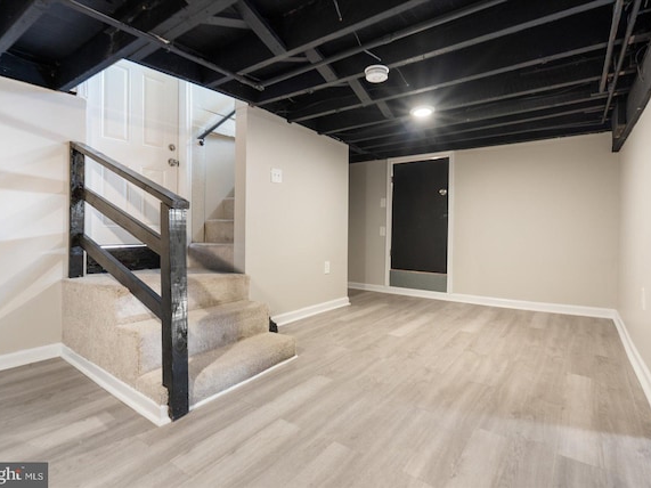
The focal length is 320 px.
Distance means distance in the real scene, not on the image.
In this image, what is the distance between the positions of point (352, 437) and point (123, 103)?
3279 mm

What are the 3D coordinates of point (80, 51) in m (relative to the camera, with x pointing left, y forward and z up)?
(1.60, 2.15, 1.26)

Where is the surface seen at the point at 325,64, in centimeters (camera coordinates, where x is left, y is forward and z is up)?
(0, 216, 120)

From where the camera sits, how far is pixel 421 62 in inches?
94.0

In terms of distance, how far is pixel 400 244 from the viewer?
4884 mm

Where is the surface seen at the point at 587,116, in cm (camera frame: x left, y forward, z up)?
(-253, 304, 123)

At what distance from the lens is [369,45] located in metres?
1.93

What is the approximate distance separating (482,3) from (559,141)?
2.91 meters

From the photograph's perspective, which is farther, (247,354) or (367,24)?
(247,354)

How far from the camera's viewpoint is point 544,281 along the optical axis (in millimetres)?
3791

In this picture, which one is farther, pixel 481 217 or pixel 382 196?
pixel 382 196

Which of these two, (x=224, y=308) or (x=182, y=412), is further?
(x=224, y=308)

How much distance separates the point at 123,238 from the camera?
9.97ft

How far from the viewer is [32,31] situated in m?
2.00

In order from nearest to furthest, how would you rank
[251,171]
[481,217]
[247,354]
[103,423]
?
[103,423], [247,354], [251,171], [481,217]

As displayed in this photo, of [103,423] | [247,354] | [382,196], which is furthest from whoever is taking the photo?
[382,196]

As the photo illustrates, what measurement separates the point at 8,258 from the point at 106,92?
1.58 metres

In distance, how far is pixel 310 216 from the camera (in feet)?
11.8

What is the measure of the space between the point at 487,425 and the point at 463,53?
230cm

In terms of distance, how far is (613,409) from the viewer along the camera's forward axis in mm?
1679

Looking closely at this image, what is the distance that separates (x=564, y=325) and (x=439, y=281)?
5.16 feet

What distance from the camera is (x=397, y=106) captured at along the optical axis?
298cm

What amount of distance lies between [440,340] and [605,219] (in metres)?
2.44
